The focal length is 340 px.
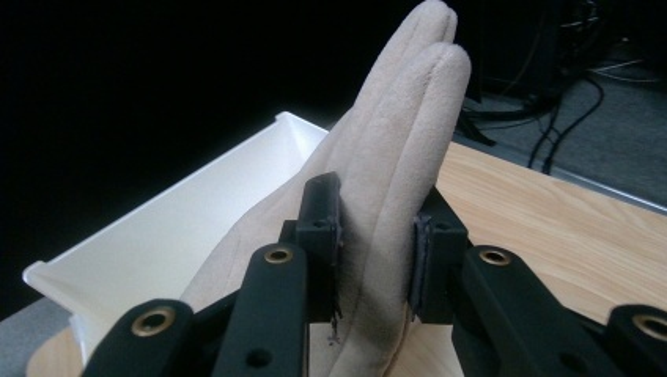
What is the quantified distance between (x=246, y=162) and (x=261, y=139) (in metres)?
0.03

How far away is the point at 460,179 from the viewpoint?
1.447 ft

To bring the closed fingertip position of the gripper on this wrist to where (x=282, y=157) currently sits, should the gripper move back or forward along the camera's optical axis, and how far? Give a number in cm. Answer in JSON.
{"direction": "forward", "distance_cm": 29.4}

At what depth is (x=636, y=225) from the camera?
33.4 centimetres

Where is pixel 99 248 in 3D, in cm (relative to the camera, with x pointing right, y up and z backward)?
(-22.0, -5.8, -32.0)

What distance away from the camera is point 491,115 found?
1488mm

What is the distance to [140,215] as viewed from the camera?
33.2 centimetres

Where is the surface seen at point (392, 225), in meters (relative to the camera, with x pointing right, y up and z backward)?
(0.015, -0.009, -0.085)

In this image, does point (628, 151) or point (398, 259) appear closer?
point (398, 259)

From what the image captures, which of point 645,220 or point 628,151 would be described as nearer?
point 645,220

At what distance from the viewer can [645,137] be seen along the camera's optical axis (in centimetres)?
122.0

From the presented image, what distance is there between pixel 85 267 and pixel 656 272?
1.692ft

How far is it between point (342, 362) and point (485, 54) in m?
1.50

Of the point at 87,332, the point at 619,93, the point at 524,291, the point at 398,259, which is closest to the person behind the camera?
the point at 524,291

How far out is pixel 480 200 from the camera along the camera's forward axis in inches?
16.05

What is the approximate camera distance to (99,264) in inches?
12.80

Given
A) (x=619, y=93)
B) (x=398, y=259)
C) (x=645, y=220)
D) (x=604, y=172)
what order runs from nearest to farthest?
1. (x=398, y=259)
2. (x=645, y=220)
3. (x=604, y=172)
4. (x=619, y=93)

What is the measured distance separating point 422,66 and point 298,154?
34.1cm

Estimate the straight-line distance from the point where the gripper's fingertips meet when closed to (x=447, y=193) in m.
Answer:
0.34

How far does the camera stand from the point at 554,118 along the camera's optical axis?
4.613 feet

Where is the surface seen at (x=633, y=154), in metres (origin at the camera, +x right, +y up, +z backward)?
(1.046, 0.116, -1.182)

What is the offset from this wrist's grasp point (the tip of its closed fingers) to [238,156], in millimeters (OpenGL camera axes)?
(-111, 41, -258)

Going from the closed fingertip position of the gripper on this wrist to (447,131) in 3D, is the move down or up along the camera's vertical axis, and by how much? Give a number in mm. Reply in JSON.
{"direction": "up", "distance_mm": 20}

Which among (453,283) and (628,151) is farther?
(628,151)

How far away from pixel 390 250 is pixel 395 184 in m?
0.02

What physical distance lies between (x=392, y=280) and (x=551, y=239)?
1.092 feet

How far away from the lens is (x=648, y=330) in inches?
2.12
